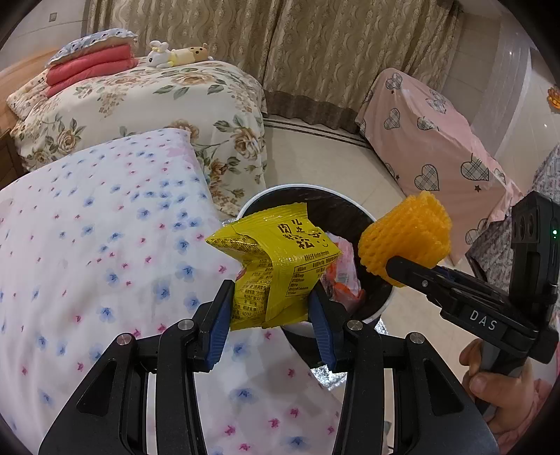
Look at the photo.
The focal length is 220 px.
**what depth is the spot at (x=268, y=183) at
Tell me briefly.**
From the lens, the spot at (x=268, y=183) is about 105 cm away.

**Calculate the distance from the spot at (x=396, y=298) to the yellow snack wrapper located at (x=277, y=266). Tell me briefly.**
From the spot at (x=396, y=298) to the yellow snack wrapper located at (x=277, y=266) it is 90 cm.

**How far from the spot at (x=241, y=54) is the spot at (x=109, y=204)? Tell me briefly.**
The distance separating the spot at (x=109, y=204) and the spot at (x=241, y=54) is roughly 178 cm.

